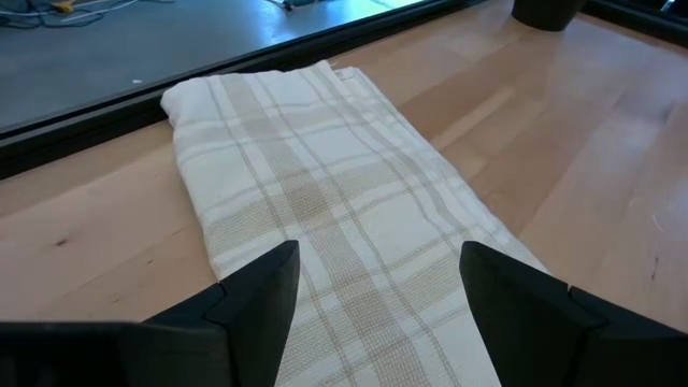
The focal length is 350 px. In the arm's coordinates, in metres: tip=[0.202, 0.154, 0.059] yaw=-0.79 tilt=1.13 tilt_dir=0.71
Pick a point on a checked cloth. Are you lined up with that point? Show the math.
Checked cloth: at (313, 194)
Spot straight below the gripper: (346, 349)
Gap right in the picture ≈ -0.022 m
Gap up in the picture ≈ 0.097 m
Picture right, in the arm's axes = (cos(yaw), sin(yaw)) = (cos(-0.79), sin(-0.79)) = (0.704, -0.710)
Picture up, in the arm's axes = (-sin(yaw), cos(yaw)) = (0.710, 0.704)
Move = gap right × picture right + gap up × picture up = -0.022 × (0.704, -0.710) + 0.097 × (0.710, 0.704) = (0.053, 0.084) m
Goal = tip + move = (0.202, 0.154) + (0.053, 0.084) = (0.255, 0.238) m
Length of the move = √(0.053² + 0.084²) = 0.099 m
Lined up (within 0.02 m)? 0.099 ≥ 0.02, so no
